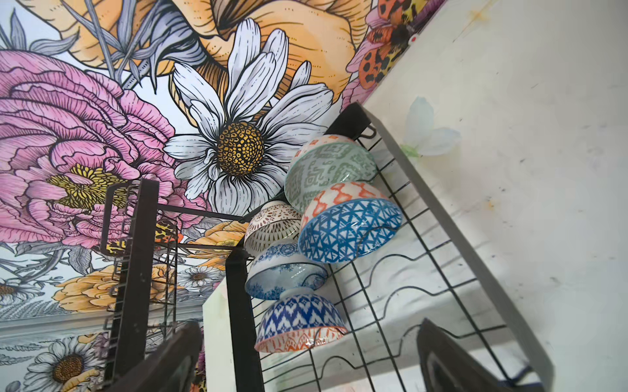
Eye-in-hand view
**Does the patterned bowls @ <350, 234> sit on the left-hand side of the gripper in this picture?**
No

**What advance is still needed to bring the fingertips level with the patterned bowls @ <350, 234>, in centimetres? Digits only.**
17.8

